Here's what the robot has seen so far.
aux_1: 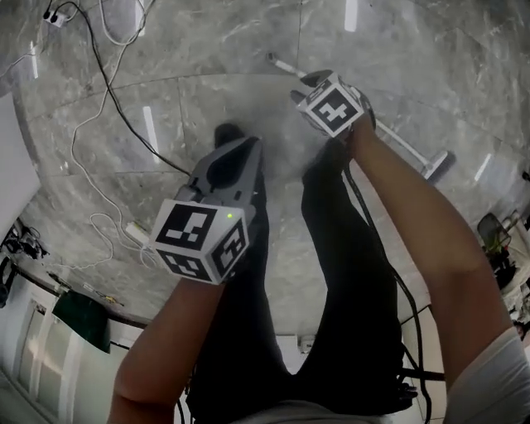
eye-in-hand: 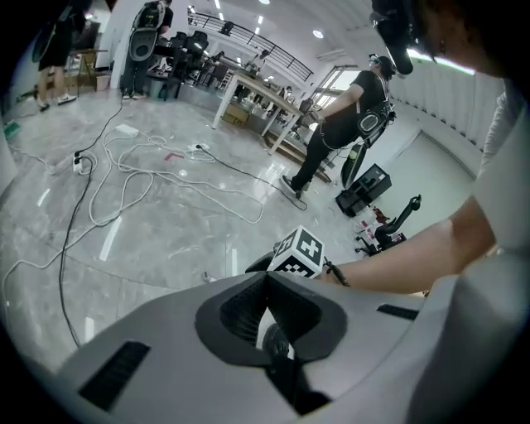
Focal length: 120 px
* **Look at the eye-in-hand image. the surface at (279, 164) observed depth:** 1.80 metres.
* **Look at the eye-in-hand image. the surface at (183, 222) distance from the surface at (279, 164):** 1.59 metres.
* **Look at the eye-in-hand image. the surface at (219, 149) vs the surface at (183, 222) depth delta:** 0.60 metres.
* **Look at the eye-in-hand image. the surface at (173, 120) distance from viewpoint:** 1.04 metres.
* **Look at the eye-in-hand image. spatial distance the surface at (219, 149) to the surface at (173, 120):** 0.70 metres.
